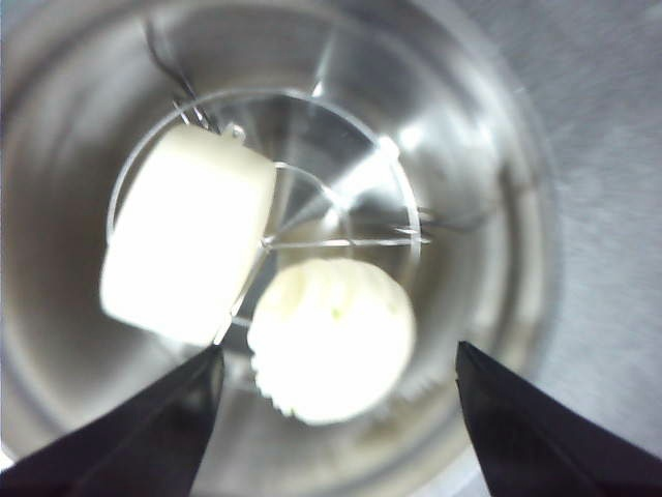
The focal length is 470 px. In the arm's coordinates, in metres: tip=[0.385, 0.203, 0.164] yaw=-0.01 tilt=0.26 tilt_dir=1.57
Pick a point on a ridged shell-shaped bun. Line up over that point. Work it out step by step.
Ridged shell-shaped bun: at (333, 340)
Going straight down, the gripper lands at: (342, 342)
Gap right in the image ≈ -0.002 m
Gap up in the image ≈ 0.000 m
Image right, in the arm's axes = (cos(yaw), sin(yaw)) = (cos(-0.01), sin(-0.01)) = (1.000, -0.010)
Image up, in the arm's axes = (-sin(yaw), cos(yaw)) = (0.010, 1.000)
Move = gap right × image right + gap up × image up = -0.002 × (1.000, -0.010) + 0.000 × (0.010, 1.000) = (-0.002, 0.000) m
New position = tip + move = (0.385, 0.203) + (-0.002, 0.000) = (0.383, 0.203) m
Length of the move = √((-0.002)² + 0.000²) = 0.002 m
Already lined up (within 0.02 m)? 0.002 < 0.02, so yes
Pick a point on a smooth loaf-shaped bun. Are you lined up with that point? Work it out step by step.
Smooth loaf-shaped bun: at (186, 249)
Going straight down, the gripper lands at: (342, 342)
Gap right in the image ≈ -0.044 m
Gap up in the image ≈ 0.027 m
Image right, in the arm's axes = (cos(yaw), sin(yaw)) = (cos(-0.01), sin(-0.01)) = (1.000, -0.010)
Image up, in the arm's axes = (-sin(yaw), cos(yaw)) = (0.010, 1.000)
Move = gap right × image right + gap up × image up = -0.044 × (1.000, -0.010) + 0.027 × (0.010, 1.000) = (-0.044, 0.027) m
New position = tip + move = (0.385, 0.203) + (-0.044, 0.027) = (0.341, 0.230) m
Length of the move = √((-0.044)² + 0.027²) = 0.052 m
Lined up (within 0.02 m)? 0.052 ≥ 0.02, so no
